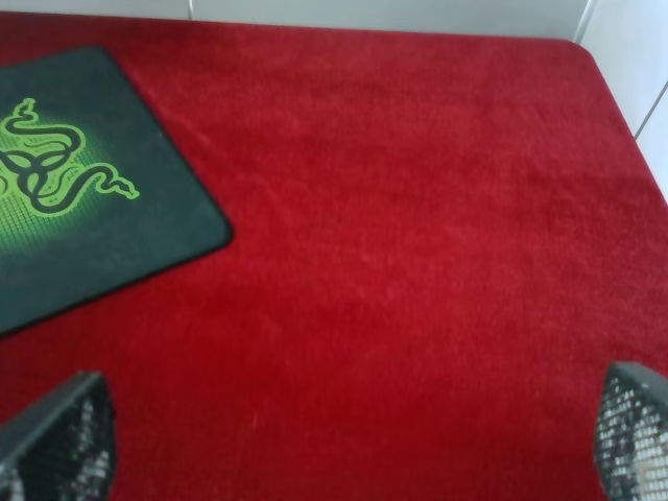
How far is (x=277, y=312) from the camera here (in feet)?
1.403

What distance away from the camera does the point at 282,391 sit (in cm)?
39.1

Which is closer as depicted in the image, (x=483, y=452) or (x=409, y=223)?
(x=483, y=452)

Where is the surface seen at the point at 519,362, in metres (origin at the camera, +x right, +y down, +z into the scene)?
(0.119, 0.073, 0.417)

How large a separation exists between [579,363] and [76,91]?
17.92 inches

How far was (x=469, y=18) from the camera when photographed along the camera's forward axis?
65.0 centimetres

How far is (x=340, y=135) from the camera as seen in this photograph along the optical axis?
545 mm

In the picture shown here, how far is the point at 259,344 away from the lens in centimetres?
41.1

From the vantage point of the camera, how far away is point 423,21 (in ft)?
2.129

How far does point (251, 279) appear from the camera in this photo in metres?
0.443

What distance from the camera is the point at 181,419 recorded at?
376mm

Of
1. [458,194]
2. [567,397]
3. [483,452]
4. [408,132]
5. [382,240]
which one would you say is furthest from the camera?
[408,132]

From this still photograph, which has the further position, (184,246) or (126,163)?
(126,163)

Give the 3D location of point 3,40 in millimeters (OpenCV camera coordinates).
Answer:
(-307, -195, 591)

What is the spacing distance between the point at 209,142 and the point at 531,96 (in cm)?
30.2

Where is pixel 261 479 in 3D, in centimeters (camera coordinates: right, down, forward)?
(-4.2, 12.8, 35.8)

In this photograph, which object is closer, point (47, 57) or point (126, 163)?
point (126, 163)

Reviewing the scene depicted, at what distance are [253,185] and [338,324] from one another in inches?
5.61

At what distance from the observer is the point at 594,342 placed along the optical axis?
0.431 meters

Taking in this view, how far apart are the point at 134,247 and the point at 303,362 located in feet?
0.487

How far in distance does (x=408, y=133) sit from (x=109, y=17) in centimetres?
32.0

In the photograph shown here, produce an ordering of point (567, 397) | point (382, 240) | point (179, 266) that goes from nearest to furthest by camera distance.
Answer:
1. point (567, 397)
2. point (179, 266)
3. point (382, 240)

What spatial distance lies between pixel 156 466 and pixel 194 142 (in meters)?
0.269
